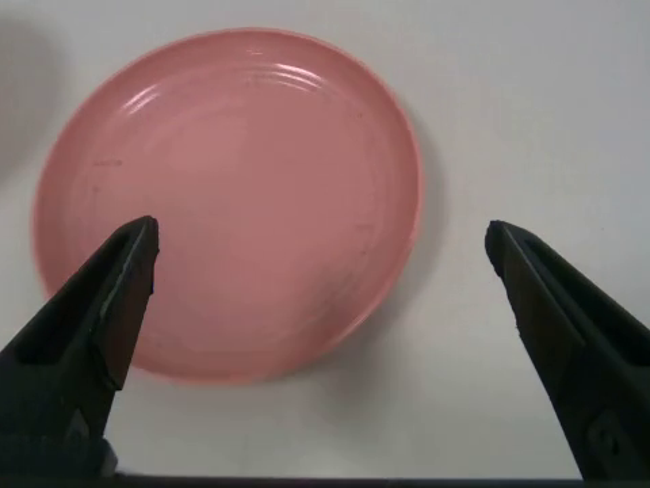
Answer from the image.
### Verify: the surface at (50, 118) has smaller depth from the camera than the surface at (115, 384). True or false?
false

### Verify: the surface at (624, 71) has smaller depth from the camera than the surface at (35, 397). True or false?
false

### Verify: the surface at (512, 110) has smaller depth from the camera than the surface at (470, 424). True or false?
false

